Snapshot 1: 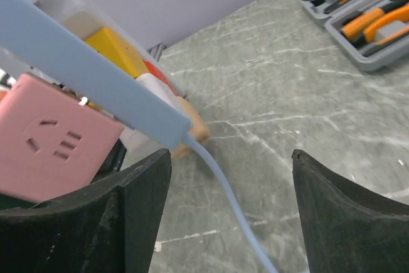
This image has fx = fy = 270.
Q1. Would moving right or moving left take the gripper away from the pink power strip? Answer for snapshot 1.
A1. Right

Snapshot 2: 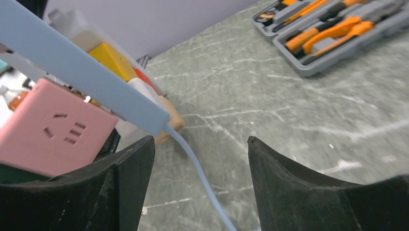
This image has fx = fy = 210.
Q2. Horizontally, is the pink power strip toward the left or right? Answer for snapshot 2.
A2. Left

